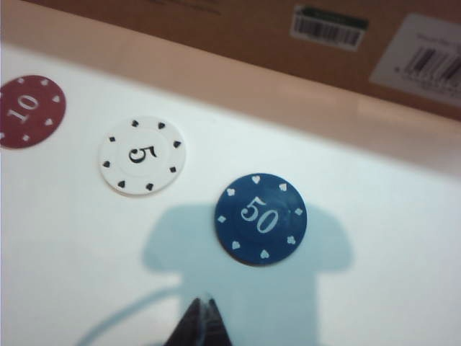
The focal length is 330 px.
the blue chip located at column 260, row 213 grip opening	3.8 cm
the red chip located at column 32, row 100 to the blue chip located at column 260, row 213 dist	12.2 cm
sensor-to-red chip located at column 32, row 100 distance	15.9 cm
